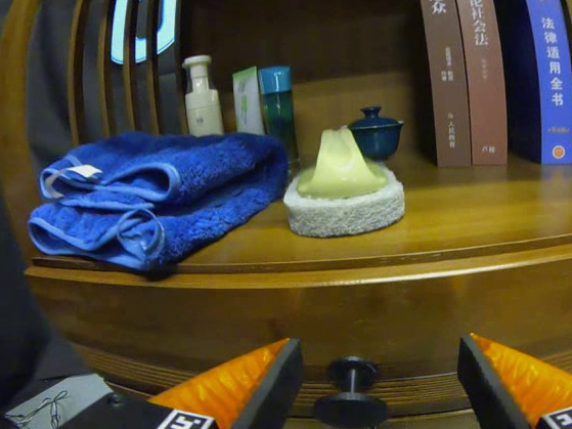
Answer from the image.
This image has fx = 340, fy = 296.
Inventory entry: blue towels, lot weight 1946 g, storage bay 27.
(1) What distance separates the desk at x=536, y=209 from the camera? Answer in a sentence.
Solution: The desk at x=536, y=209 sits about 158 mm away.
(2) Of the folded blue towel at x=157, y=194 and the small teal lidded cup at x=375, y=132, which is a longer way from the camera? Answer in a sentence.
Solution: The small teal lidded cup, it's more distant.
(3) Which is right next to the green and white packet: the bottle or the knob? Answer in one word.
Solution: Bottle
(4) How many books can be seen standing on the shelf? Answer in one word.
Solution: Three
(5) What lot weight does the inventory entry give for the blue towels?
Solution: The entry gives a lot weight of 1946 g.
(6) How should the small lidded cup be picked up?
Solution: Grip the body of the cup gently and keep it upright so the lid doesn't slide off.
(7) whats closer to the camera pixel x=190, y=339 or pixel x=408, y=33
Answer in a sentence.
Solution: Pretty sure it's pixel x=190, y=339.
